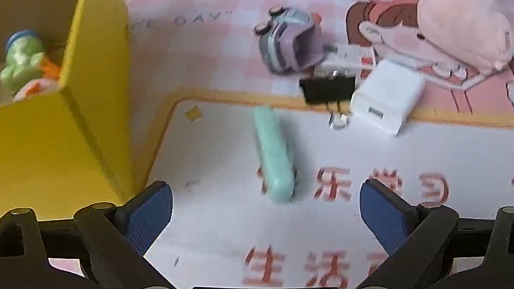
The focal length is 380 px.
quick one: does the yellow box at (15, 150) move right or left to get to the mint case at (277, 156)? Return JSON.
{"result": "right"}

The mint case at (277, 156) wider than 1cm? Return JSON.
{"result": true}

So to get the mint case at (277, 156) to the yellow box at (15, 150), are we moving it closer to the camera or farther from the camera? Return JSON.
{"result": "closer"}

